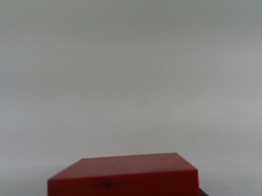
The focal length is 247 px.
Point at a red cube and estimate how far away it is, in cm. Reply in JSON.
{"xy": [122, 174], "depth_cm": 8.7}
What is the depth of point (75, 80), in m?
0.158
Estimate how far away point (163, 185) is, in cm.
8.9
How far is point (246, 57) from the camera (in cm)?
16.9
